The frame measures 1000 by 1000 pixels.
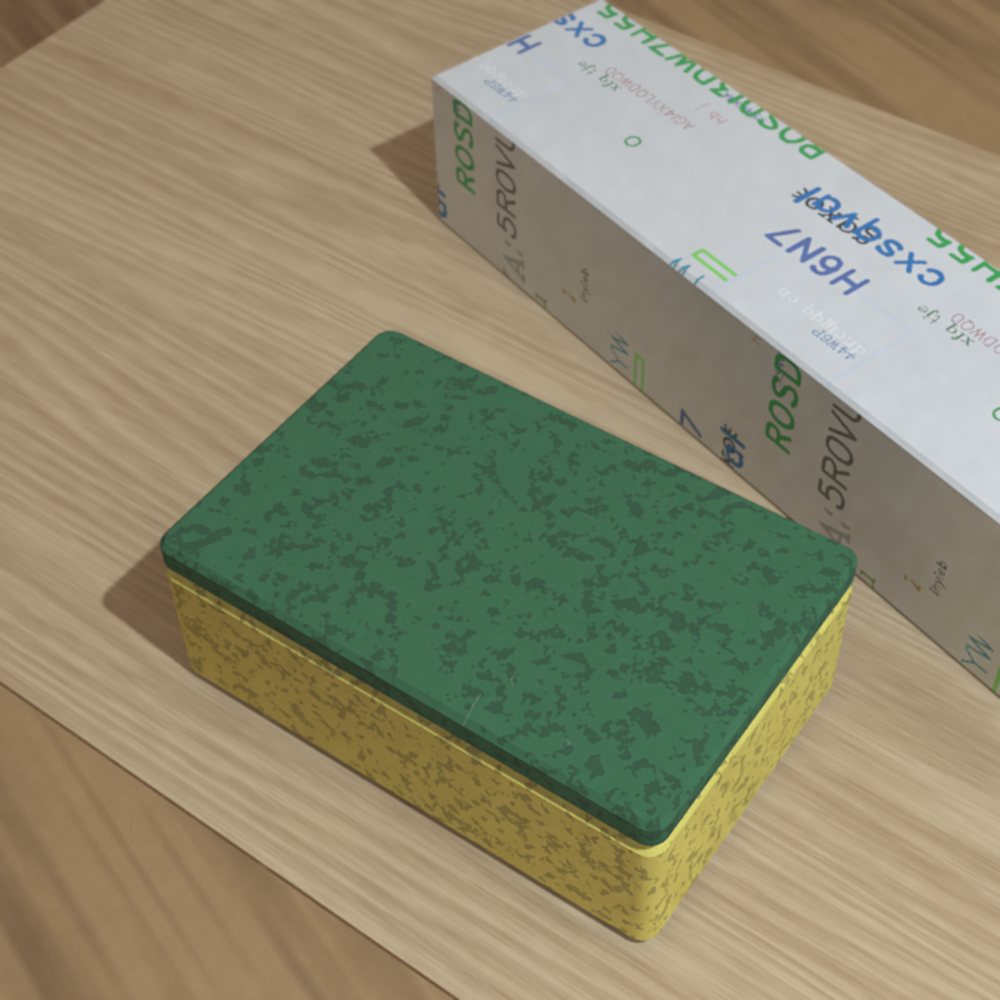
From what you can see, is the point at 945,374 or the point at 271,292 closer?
the point at 945,374

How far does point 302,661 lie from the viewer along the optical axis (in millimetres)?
275

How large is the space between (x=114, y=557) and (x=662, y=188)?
0.123 m

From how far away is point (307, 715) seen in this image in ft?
0.942

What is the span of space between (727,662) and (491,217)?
13.7 cm

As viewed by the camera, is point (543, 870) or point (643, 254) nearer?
point (543, 870)

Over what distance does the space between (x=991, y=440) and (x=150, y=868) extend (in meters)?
0.153

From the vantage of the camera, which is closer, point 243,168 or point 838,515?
point 838,515

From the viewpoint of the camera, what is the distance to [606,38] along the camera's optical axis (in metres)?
0.364

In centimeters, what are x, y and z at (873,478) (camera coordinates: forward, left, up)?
(29.8, -6.3, 0.4)

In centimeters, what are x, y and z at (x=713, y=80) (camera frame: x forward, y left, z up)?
(35.3, -4.3, 8.4)

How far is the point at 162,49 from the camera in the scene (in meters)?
0.431

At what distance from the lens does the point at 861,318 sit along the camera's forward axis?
306 mm

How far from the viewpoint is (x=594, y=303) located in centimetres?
34.7

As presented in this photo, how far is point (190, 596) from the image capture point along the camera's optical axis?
28.4 cm

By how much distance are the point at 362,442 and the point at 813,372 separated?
0.077m

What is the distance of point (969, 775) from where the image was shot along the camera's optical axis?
289 mm
